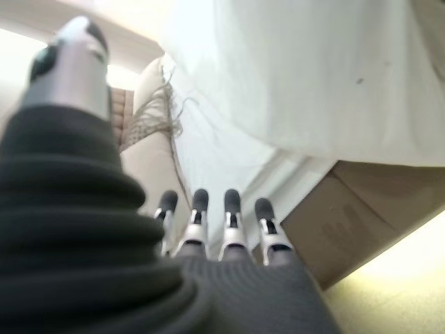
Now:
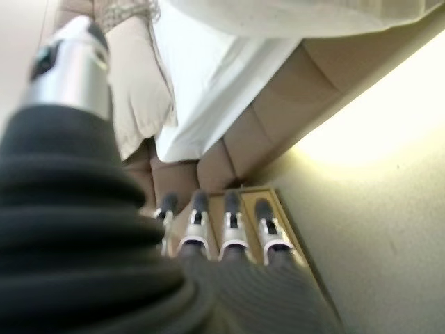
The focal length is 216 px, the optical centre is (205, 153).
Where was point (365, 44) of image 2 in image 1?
[418, 182]
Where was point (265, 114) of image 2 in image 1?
[303, 242]
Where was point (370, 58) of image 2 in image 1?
[430, 198]
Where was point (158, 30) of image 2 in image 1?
[180, 143]
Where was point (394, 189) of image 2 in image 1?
out of view
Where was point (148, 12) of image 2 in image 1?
[170, 129]
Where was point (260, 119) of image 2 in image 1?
[297, 247]
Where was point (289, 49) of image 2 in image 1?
[320, 174]
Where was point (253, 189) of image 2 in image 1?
out of view
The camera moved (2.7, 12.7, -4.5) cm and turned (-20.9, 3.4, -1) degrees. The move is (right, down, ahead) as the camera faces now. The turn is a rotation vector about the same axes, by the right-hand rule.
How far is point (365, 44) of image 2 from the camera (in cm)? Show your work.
Match in image 1: (418, 182)
Lens distortion: too large to triangulate
Depth by eye ≈ 44.3 cm
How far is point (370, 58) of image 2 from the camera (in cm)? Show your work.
Match in image 1: (430, 198)
Lens distortion: too large to triangulate
Depth by eye ≈ 44.1 cm
